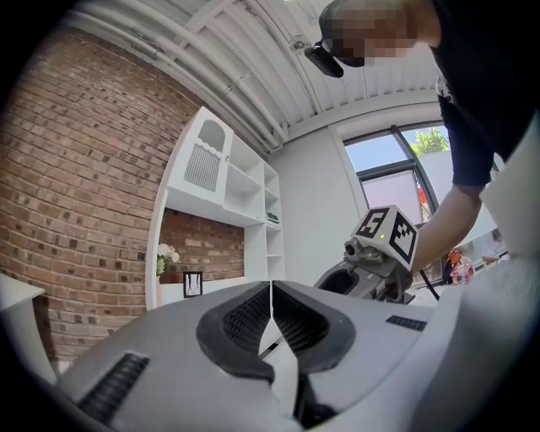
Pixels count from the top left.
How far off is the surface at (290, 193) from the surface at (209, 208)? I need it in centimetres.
124.5 centimetres
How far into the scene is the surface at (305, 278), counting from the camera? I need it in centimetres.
133.2 centimetres
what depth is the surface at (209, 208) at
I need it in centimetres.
72.8 centimetres
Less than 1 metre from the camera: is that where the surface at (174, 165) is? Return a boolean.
true
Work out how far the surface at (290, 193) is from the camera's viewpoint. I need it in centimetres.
176.6 centimetres
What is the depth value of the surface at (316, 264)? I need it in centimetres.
132.3 centimetres
